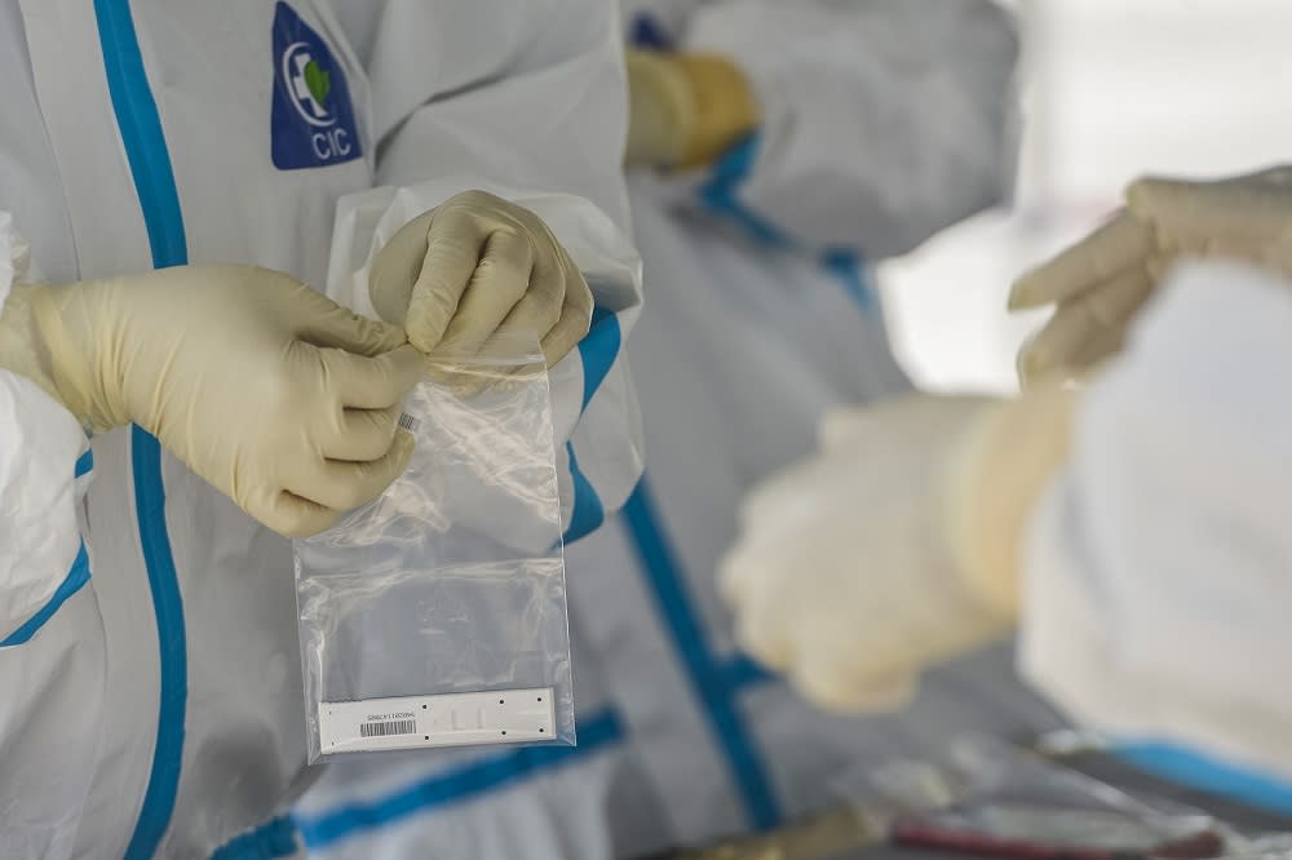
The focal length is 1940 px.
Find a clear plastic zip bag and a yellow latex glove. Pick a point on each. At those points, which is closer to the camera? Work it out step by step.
Clear plastic zip bag: pixel (446, 579), depth ≈ 82.4 cm
Yellow latex glove: pixel (893, 544), depth ≈ 66.8 cm
Depths: 66.8 < 82.4
Closer: yellow latex glove
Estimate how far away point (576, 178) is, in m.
0.983
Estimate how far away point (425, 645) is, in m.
0.816
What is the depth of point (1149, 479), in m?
0.588
